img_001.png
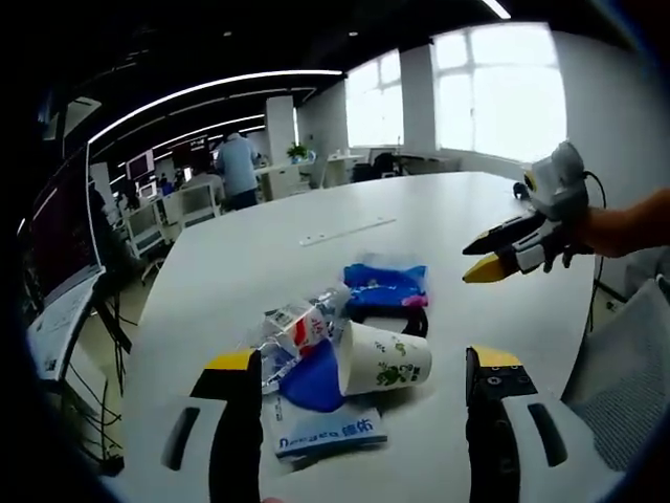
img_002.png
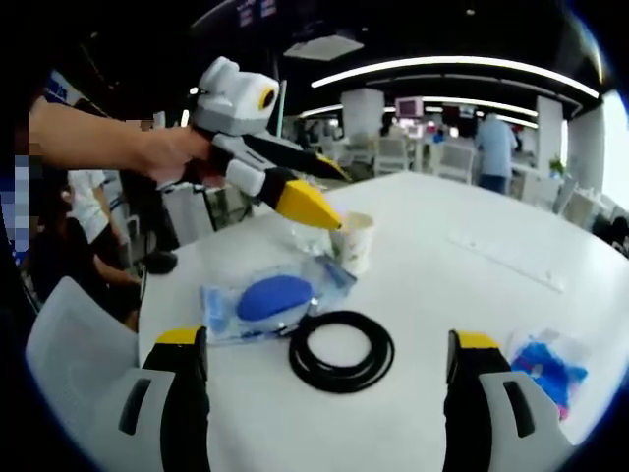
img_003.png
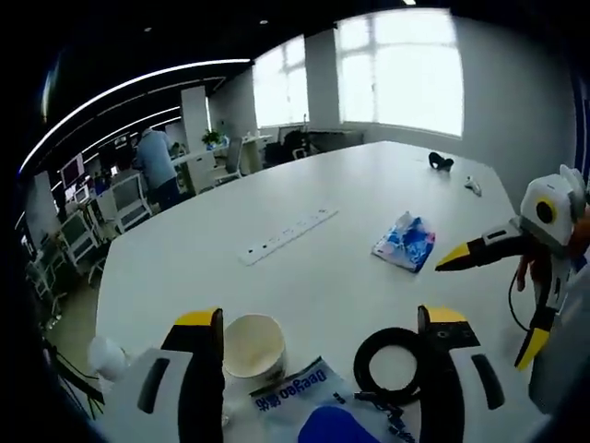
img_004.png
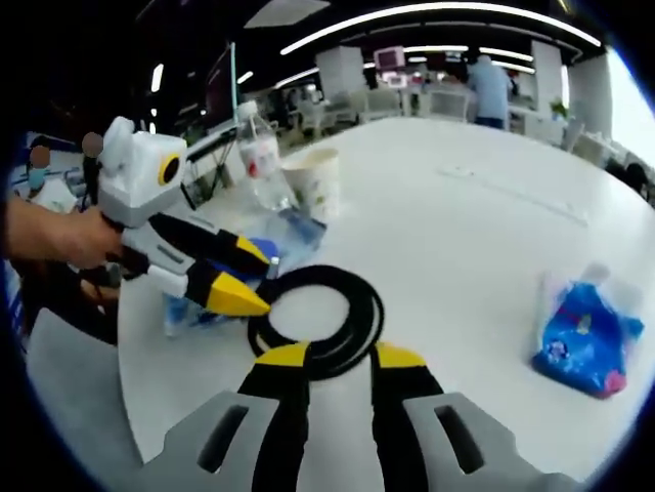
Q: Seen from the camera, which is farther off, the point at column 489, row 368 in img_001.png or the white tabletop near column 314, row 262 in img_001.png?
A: The white tabletop near column 314, row 262 in img_001.png.
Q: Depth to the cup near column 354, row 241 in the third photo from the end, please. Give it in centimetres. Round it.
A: About 29 cm.
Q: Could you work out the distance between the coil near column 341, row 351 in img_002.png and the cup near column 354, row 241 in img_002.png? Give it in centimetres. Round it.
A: About 15 cm.
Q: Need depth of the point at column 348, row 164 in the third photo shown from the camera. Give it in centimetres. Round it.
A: About 96 cm.
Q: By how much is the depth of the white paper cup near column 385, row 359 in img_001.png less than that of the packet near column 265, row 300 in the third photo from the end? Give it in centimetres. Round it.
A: 9 cm.
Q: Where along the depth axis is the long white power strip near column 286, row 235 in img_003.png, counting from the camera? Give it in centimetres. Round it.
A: About 45 cm.
